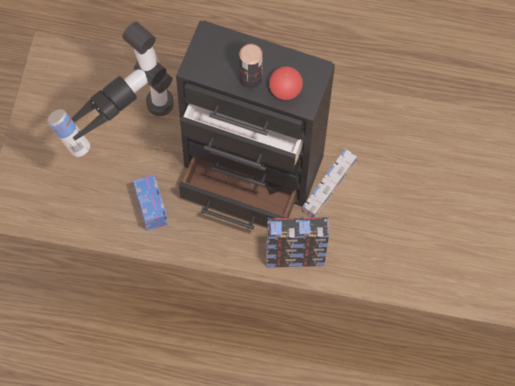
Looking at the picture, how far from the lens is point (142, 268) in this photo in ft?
15.632

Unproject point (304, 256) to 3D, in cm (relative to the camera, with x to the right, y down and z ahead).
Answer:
(12.3, 16.7, 381.2)

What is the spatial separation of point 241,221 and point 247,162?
317mm

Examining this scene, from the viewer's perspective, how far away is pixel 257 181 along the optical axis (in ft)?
12.431

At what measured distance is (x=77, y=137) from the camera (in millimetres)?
3680

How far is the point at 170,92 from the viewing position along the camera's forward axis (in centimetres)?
403.9

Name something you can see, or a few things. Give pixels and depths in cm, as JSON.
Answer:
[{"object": "can", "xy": [250, 66], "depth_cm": 336.4}]

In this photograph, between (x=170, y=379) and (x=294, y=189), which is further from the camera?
(x=170, y=379)

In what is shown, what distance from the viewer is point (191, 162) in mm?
3900

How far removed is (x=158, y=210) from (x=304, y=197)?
38.7 centimetres

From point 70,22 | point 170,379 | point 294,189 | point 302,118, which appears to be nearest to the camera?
point 302,118

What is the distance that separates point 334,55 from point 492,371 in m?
1.230

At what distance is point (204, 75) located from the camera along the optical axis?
348.8cm

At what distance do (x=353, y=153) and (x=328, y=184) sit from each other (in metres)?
0.141

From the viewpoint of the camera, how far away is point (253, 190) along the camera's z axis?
12.937ft

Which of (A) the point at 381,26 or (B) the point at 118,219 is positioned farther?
(A) the point at 381,26

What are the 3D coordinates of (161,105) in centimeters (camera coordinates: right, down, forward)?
(-26.4, -24.0, 401.9)

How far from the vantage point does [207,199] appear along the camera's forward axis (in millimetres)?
3874
